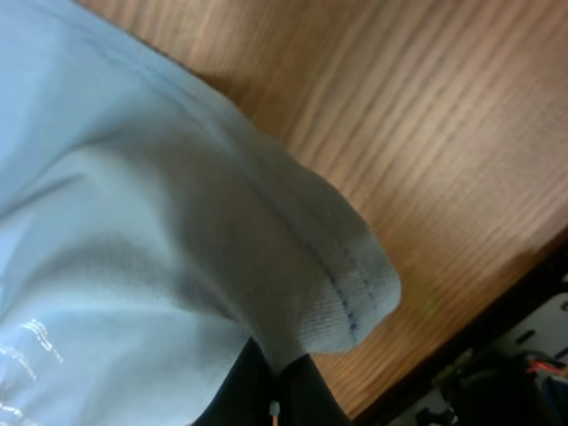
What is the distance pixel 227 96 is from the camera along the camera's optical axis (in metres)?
0.196

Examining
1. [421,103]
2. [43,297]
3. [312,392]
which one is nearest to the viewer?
[312,392]

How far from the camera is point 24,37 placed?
17.7cm

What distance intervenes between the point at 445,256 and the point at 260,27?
18.9 centimetres

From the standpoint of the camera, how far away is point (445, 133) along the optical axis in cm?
21.4

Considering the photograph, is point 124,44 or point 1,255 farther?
point 1,255

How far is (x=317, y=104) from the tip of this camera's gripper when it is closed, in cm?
14.2

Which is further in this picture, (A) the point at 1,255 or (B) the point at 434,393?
(B) the point at 434,393

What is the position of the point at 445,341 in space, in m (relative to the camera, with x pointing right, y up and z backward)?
(0.124, -0.099, -0.298)

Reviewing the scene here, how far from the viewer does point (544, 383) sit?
29.5 centimetres

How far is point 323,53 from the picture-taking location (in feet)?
0.613

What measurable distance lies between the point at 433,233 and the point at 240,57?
0.164m

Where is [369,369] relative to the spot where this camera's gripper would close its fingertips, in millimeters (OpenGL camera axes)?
(77, -102, -242)

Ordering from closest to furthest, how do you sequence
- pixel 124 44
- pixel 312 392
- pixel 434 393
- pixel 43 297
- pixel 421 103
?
pixel 312 392 < pixel 124 44 < pixel 421 103 < pixel 43 297 < pixel 434 393

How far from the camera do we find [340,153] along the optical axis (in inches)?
8.57

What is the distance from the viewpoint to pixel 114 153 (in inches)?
7.55

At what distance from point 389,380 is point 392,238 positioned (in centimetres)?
14.7

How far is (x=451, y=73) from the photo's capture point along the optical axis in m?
0.195

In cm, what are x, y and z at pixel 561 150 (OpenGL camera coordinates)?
(16.0, 3.6, -22.3)

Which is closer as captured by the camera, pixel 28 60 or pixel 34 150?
pixel 28 60

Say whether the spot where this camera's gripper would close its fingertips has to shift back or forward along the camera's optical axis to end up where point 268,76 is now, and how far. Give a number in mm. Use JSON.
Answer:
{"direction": "forward", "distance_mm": 97}

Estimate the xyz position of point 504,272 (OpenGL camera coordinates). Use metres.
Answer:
(0.158, -0.043, -0.277)

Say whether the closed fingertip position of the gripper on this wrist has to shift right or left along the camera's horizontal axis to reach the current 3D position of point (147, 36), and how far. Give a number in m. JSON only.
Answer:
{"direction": "left", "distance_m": 0.062}

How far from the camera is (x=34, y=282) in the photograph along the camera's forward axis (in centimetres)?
24.1

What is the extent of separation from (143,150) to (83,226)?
0.065 metres

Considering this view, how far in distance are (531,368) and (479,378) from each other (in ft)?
0.144

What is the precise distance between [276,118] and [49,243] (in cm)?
15.6
